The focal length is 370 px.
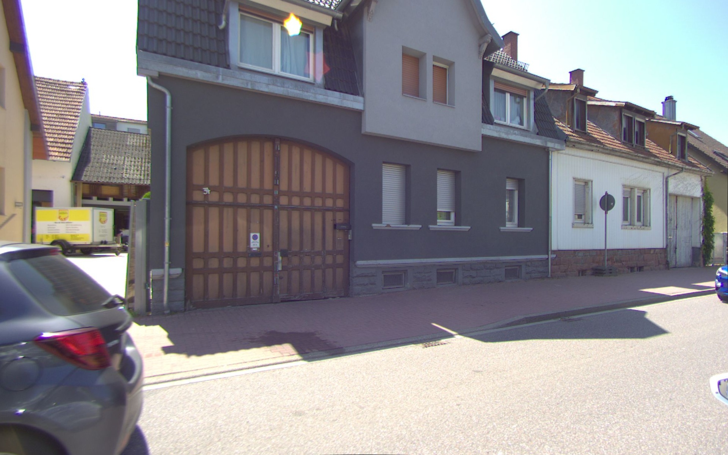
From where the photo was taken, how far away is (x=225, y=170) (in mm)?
7671

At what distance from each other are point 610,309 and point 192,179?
905 centimetres

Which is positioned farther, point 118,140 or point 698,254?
point 118,140

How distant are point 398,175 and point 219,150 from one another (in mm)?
4463

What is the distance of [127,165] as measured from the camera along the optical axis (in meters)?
21.4

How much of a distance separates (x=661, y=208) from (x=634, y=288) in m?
9.34

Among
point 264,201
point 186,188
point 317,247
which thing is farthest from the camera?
point 317,247

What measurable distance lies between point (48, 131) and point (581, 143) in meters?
24.6

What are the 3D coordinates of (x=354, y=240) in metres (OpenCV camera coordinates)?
(-0.29, 0.24, 8.90)

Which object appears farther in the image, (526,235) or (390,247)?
(526,235)

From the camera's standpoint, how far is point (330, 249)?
8.90 meters

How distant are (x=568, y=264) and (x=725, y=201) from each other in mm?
14900

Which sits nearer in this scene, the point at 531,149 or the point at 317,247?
the point at 317,247

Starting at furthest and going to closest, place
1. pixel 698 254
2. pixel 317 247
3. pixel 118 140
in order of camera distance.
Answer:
pixel 118 140, pixel 698 254, pixel 317 247

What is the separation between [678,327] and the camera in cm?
642

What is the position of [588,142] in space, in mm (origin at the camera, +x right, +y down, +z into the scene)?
(7933, -3012, 13373)

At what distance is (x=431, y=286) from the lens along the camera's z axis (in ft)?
32.2

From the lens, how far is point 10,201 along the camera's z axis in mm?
11447

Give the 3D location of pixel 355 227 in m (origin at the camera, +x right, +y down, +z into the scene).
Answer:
(-0.27, -0.07, 8.88)

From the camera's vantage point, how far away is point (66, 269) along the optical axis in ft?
6.47

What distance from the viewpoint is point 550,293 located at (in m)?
9.09

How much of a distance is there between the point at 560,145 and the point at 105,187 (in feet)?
74.0

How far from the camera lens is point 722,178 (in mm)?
20875
